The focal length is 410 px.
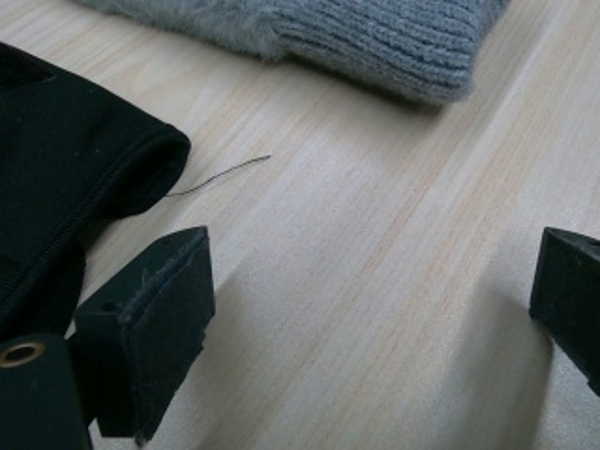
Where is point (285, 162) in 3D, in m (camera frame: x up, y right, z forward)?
(0.020, -0.004, 0.128)

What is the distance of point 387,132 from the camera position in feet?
0.429

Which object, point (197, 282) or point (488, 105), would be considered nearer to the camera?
point (197, 282)

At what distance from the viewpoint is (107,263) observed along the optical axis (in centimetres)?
11.6

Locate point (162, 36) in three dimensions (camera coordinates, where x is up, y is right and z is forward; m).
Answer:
(0.071, -0.052, 0.159)

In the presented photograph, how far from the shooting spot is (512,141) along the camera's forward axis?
12.5 cm

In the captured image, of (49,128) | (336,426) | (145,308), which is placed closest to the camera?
(145,308)

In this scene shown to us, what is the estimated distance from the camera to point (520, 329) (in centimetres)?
9.9

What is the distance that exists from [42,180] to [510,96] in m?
0.144

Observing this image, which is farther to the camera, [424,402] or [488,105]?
[488,105]

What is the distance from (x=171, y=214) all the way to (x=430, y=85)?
0.085 metres

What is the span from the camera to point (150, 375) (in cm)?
6.7

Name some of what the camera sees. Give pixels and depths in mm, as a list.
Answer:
- black glove [25,188]: 109 mm

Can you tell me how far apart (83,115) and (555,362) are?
0.465 ft

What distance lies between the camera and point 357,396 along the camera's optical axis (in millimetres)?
95

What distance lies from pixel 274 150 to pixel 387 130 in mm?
37

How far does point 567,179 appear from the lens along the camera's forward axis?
4.63 inches

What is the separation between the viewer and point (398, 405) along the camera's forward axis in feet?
0.307
